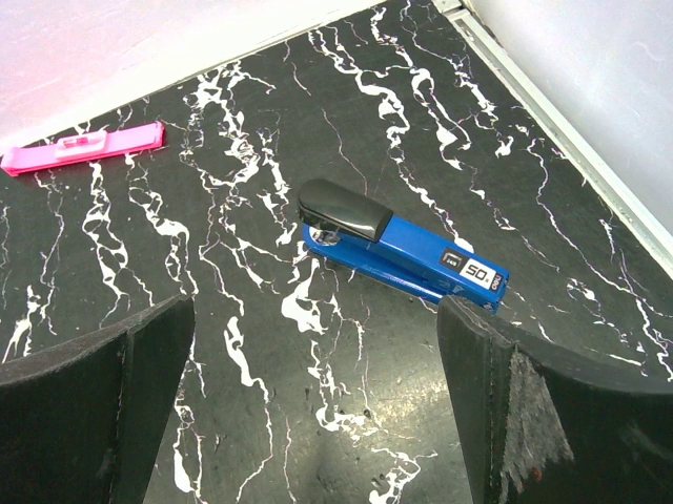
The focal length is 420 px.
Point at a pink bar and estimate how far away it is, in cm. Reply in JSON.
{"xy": [92, 146], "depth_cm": 39.2}
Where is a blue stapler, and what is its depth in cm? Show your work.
Location: (351, 230)
Opposite edges: (299, 206), (502, 295)
Apparent size = √((502 − 299)² + (295 − 206)²) = 222 px
True size ≈ 13.8 cm
Depth = focal length × true size ÷ apparent size = 420 × 13.8 ÷ 222 = 26.1 cm
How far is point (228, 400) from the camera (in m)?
0.279
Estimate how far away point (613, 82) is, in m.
0.318
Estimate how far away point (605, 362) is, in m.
0.254
